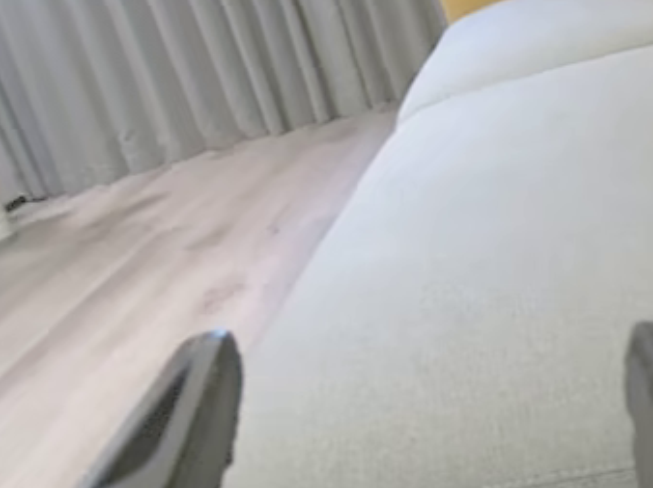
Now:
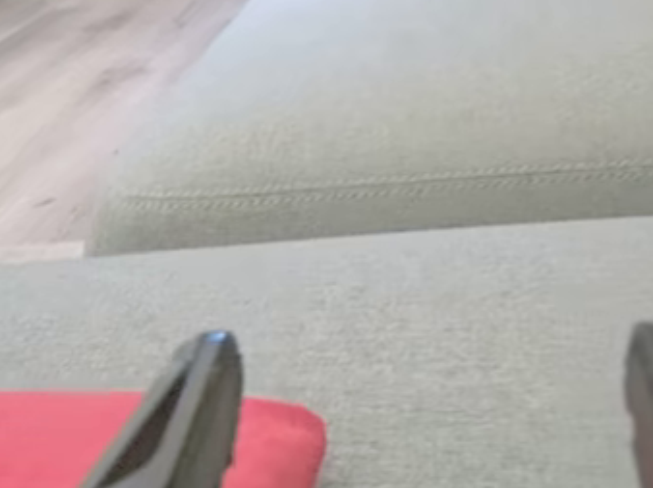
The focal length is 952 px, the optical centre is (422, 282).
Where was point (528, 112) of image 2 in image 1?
[585, 400]
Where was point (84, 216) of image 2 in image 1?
hidden
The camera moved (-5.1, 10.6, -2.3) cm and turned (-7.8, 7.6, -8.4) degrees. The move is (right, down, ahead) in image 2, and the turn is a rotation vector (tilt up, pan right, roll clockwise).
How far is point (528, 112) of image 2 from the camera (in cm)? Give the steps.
Same point in image 1: (585, 400)
Lens distortion: small
Without the rotation = (585, 400) rotated by (7.8, -7.6, 8.4) degrees = (447, 282)
Parallax in y = 282 − 112 = 170 px
Pixels from centre = 282 − 282 = 0 px
Depth = (focal length × move down − pixels from centre × move ahead) / parallax = (952 × 10.6 − 0 × (-2.3)) / 170 = (10091.2 − 0) / 170 = 10091.2 / 170 = 59.4 cm
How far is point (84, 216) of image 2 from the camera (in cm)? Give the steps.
Same point in image 1: hidden, so can't triangulate
Estimated depth ≈ 140.0 cm
